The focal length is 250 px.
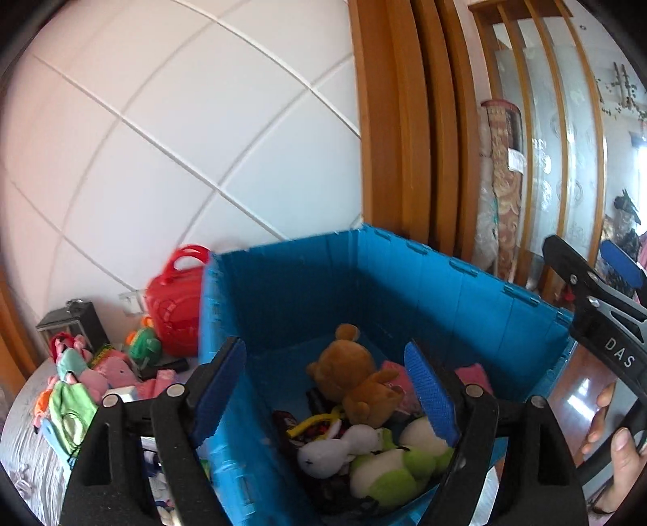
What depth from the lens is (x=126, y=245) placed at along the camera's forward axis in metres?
0.578

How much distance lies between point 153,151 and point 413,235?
2.740 ft

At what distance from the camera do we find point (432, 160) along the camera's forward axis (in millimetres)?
714

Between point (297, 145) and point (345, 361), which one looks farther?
point (297, 145)

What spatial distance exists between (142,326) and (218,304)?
24.40 inches

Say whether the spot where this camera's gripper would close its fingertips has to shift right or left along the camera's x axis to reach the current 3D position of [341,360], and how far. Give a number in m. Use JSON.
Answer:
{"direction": "right", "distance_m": 0.033}

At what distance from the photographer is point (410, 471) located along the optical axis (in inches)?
9.54

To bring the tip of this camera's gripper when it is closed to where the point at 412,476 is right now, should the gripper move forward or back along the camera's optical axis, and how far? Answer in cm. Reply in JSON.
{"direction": "forward", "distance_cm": 10.2}

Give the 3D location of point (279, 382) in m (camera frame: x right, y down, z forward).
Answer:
(-0.103, 0.256, 0.544)

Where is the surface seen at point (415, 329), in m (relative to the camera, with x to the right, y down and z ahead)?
(0.197, 0.116, 0.491)

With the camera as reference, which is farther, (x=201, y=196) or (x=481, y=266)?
(x=481, y=266)

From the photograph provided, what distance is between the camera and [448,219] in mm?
777

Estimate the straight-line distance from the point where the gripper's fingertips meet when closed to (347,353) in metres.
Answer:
0.297

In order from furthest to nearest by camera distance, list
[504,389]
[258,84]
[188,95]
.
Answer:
[258,84], [188,95], [504,389]

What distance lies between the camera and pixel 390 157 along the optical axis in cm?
66.3

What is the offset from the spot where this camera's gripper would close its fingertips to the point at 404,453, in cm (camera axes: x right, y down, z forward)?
(11.2, 20.8, 12.9)

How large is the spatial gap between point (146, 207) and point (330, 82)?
679 millimetres

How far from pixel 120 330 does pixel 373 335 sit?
85.0 cm

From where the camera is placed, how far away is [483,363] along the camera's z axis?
0.334 metres

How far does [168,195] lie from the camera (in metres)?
0.586

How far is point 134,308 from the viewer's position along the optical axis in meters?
0.641

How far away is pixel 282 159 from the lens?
2.197 feet

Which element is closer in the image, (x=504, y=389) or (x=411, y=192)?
(x=504, y=389)

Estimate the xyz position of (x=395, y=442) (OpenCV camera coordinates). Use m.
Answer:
(0.132, 0.304, 0.360)

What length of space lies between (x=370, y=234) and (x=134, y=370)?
73.6 cm

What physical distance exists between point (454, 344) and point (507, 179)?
2.861 feet

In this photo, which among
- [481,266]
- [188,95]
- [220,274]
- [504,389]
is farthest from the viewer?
[481,266]
